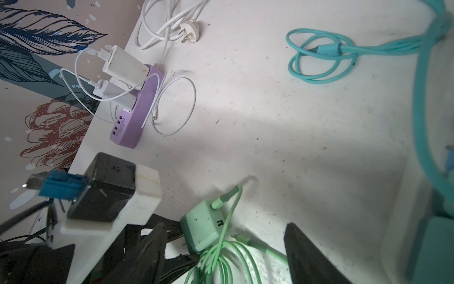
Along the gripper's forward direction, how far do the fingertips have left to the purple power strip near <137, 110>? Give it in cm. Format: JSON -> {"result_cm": 23.6}
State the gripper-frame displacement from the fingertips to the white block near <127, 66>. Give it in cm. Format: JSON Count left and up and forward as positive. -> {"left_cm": 16.9, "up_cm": 6.9, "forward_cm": 24.0}
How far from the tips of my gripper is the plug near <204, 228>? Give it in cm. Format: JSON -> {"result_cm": 9.0}
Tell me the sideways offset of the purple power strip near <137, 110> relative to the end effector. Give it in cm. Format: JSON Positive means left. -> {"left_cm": 16.7}
